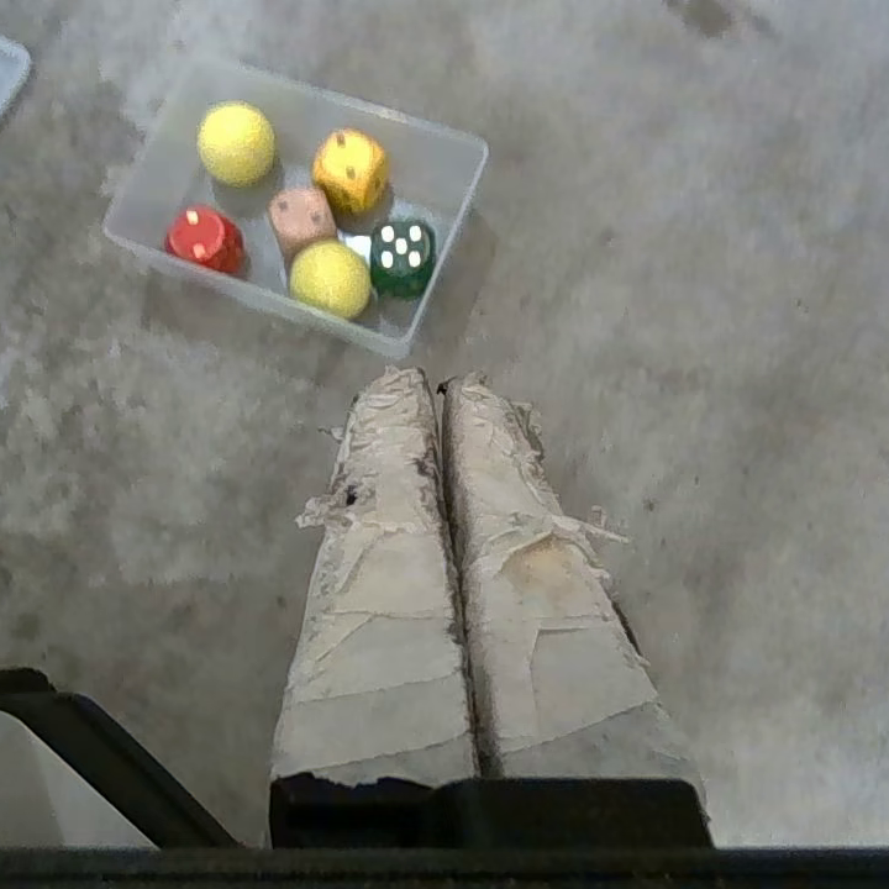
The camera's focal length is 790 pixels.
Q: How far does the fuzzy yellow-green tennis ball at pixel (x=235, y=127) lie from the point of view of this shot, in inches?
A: 26.1
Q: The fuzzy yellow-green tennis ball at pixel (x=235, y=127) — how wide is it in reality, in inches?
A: 2.6
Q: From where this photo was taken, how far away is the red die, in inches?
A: 25.7
